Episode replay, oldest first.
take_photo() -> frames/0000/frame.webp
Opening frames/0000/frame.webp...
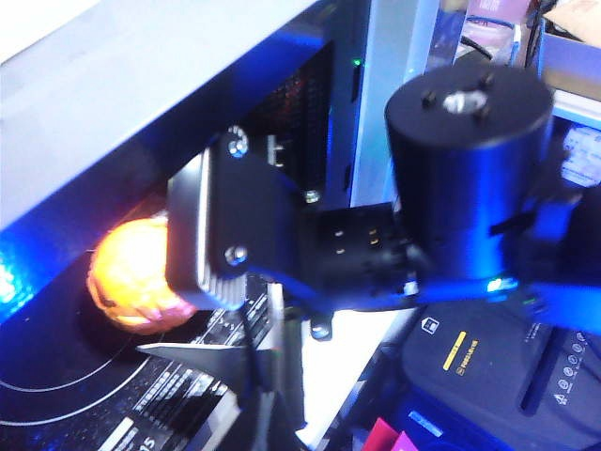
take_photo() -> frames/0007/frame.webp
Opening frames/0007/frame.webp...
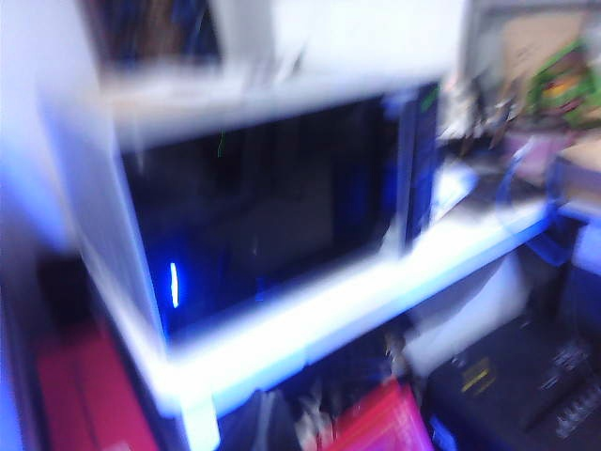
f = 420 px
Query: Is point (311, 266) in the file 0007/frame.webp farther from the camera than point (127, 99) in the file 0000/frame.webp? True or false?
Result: true
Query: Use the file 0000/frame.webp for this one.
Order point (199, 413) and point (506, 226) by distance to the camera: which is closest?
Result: point (506, 226)
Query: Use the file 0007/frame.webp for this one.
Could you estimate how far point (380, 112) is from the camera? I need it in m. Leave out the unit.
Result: 0.501
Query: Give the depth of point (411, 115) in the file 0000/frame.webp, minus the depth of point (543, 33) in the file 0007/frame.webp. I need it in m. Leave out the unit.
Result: -0.913
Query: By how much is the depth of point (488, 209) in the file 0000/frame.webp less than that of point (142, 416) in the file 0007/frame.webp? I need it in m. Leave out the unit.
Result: 0.407
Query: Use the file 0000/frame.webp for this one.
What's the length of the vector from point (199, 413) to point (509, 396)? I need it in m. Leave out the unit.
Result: 0.461
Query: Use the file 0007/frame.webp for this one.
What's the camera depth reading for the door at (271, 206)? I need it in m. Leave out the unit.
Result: 0.459
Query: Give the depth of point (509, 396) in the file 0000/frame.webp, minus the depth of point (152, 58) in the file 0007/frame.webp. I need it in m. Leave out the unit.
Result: -0.205
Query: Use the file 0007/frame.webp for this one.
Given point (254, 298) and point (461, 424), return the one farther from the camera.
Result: point (461, 424)
